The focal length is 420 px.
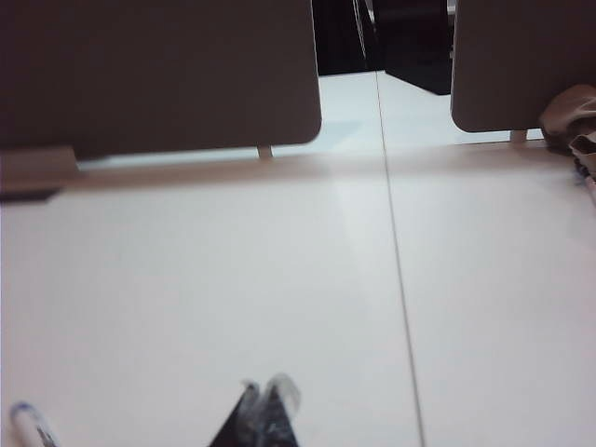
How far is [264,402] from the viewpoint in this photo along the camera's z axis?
286 millimetres

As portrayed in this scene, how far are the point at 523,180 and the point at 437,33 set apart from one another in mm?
2505

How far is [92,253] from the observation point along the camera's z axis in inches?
19.54

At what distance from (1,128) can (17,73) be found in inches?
4.52

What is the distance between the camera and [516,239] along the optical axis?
422 millimetres

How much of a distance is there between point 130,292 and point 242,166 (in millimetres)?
338

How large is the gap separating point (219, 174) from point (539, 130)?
50.4cm

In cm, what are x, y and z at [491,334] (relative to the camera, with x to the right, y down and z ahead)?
(13.9, 8.4, 31.6)

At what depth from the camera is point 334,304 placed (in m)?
0.367

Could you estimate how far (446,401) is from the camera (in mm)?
270

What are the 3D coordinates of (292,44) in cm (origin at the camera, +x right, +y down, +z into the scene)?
(-1.5, -25.9, 61.9)

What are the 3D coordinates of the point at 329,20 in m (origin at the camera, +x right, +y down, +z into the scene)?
(0.149, -1.170, 2.461)

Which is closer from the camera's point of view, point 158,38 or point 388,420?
point 388,420

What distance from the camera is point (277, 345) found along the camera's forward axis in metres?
0.332

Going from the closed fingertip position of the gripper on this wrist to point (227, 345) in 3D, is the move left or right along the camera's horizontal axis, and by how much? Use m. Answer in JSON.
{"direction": "left", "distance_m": 0.051}

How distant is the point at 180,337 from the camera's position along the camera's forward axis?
35.2cm

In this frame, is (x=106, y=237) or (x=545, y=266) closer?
(x=545, y=266)

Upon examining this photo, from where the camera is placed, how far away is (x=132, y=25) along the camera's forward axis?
2.079 ft

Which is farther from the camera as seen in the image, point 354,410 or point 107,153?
point 107,153

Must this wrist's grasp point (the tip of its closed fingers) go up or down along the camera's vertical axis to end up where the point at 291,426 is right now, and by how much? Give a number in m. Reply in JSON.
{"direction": "down", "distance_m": 0.091}

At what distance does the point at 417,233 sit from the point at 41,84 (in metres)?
0.645

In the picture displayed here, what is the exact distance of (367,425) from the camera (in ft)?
0.859

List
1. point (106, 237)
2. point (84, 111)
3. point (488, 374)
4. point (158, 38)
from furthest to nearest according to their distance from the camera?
point (84, 111), point (158, 38), point (106, 237), point (488, 374)

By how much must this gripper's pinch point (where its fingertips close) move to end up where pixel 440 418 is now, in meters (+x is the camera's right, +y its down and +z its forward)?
(0.092, 0.083, 0.164)

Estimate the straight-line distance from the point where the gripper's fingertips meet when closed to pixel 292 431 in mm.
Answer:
192

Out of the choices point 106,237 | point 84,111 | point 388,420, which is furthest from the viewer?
point 84,111

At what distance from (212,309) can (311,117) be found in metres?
0.393
